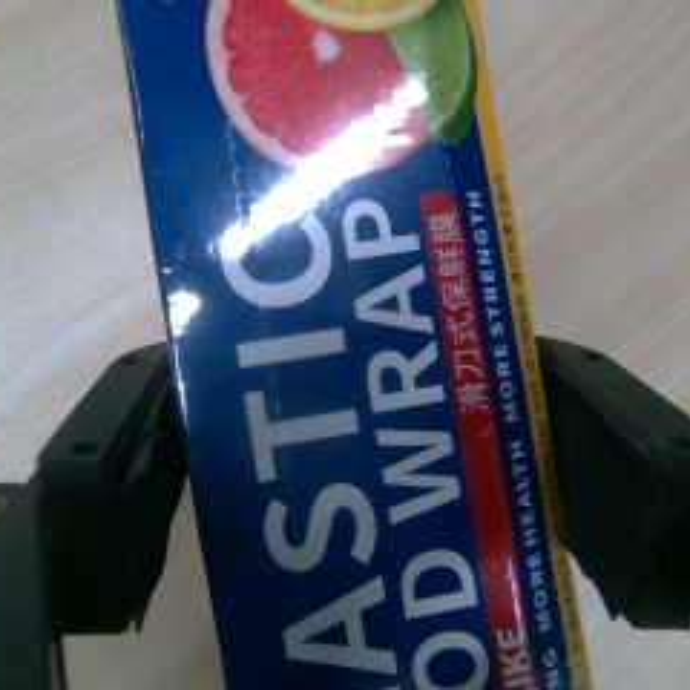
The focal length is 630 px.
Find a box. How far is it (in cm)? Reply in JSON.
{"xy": [355, 355], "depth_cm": 7.1}
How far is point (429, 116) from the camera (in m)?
0.072
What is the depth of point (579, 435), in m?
0.076
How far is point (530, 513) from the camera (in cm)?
7.3
